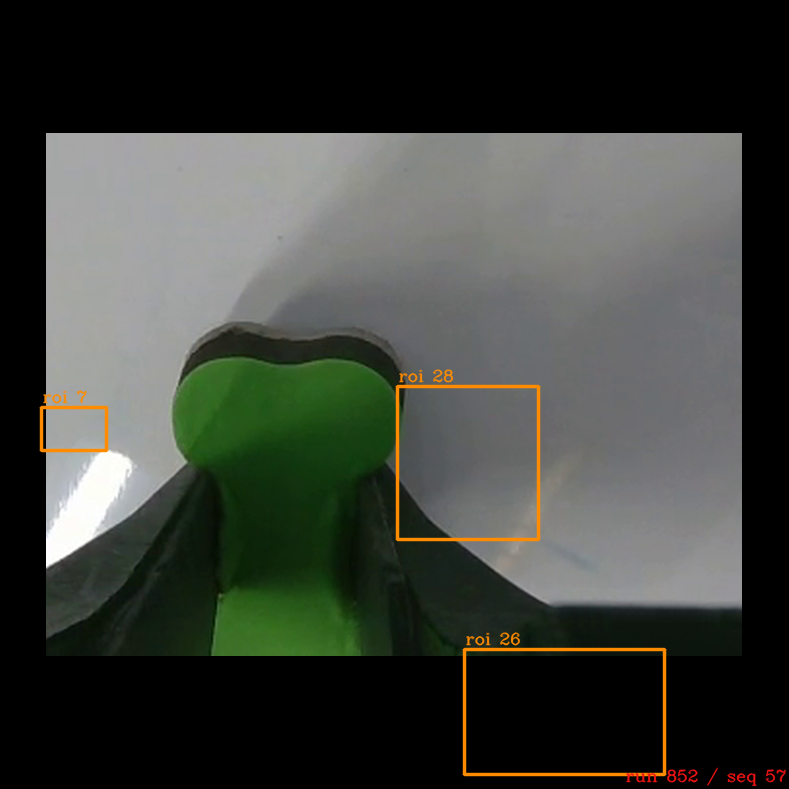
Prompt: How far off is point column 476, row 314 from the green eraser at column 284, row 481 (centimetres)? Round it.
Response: 5

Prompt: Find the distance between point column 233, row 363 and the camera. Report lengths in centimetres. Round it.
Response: 13

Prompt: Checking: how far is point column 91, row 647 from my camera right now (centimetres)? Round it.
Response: 7

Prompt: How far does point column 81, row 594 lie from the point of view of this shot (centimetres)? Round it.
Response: 8

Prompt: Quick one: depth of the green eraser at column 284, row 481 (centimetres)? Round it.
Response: 13

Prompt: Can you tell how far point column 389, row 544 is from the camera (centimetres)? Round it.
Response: 10

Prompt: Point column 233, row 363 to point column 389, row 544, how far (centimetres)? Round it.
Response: 4

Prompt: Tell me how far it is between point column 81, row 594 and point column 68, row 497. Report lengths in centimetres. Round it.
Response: 8

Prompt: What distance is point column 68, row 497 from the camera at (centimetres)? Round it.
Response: 16

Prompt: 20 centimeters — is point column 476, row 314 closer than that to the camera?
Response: yes

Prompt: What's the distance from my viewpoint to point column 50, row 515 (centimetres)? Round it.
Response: 16

